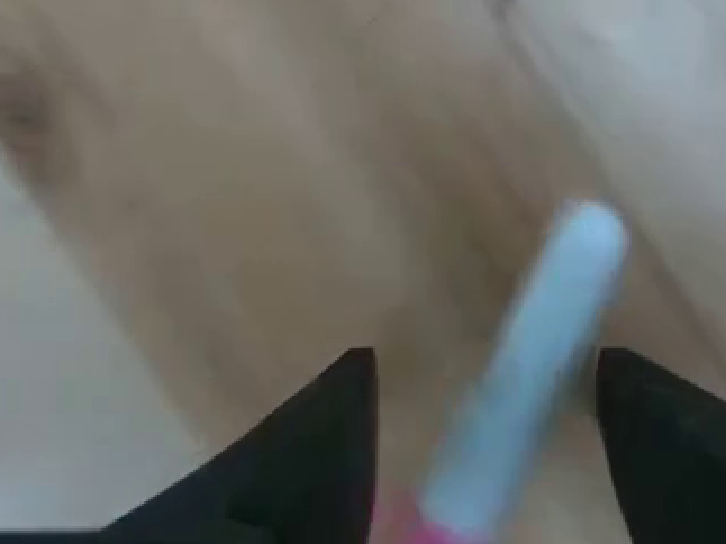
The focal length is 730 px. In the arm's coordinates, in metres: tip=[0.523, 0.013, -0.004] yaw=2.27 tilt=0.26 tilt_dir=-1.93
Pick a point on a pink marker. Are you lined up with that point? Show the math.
Pink marker: pixel (511, 399)
Where the gripper would land: (489, 369)
Gap right in the picture: about 0.004 m
Gap up in the picture: about -0.005 m
Picture right, in the arm's axes = (cos(yaw), sin(yaw)) = (cos(2.27), sin(2.27)) = (-0.644, 0.765)
Picture up, in the arm's axes = (-sin(yaw), cos(yaw)) = (-0.765, -0.644)
Move = gap right * picture right + gap up * picture up = 0.004 * (-0.644, 0.765) + (-0.005) * (-0.765, -0.644) = (0.001, 0.006) m
New position = tip + move = (0.523, 0.013) + (0.001, 0.006) = (0.524, 0.019) m
Length of the move = sqrt(0.001^2 + 0.006^2) = 0.006 m
Lined up (within 0.02 m)? 0.006 < 0.02, so yes
